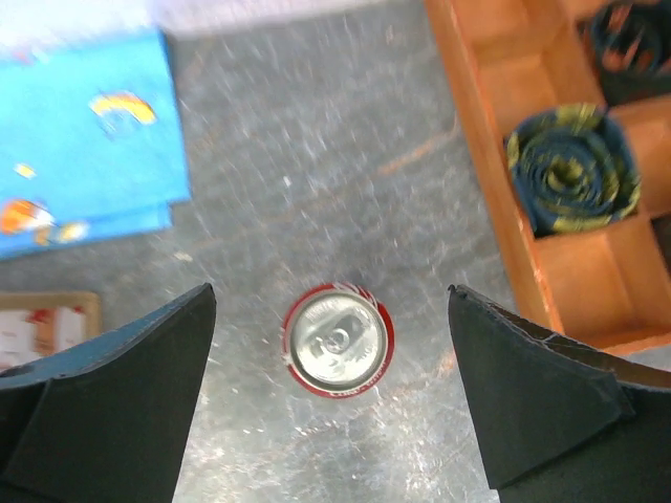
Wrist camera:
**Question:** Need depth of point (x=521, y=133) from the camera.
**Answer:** Around 11.2 in.

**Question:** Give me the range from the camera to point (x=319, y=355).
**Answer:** Around 8.6 in.

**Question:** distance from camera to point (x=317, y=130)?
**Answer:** Around 14.2 in.

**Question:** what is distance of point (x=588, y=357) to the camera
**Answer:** Around 3.3 in.

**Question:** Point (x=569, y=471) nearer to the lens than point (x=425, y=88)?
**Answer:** Yes.

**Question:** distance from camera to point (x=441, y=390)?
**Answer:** Around 12.6 in.

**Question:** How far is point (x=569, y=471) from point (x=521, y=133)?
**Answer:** Around 10.2 in.

